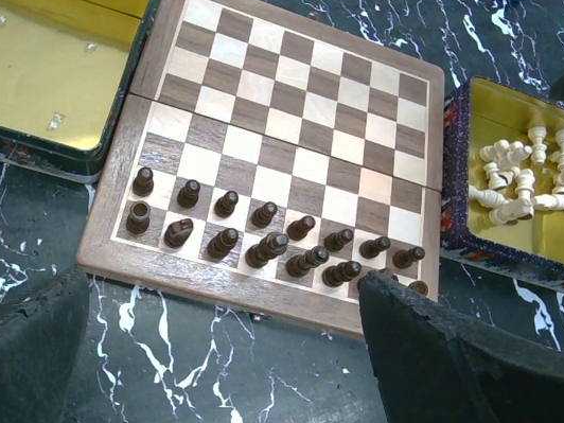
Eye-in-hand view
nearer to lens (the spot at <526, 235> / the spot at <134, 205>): the spot at <134, 205>
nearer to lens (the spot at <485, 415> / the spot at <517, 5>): the spot at <485, 415>
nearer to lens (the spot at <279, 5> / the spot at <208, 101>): the spot at <208, 101>
